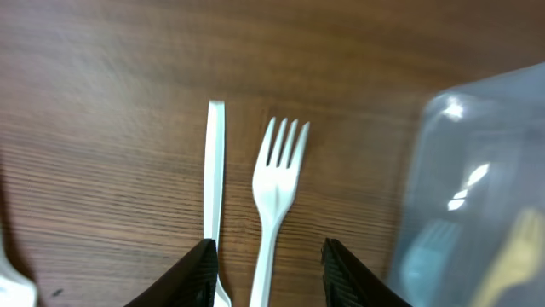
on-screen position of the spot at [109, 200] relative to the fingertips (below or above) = above
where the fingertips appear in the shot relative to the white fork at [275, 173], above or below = below
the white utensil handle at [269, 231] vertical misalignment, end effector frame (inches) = 1.9 down
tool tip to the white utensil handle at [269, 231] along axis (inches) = 2.5
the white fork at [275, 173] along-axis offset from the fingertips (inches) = 3.0
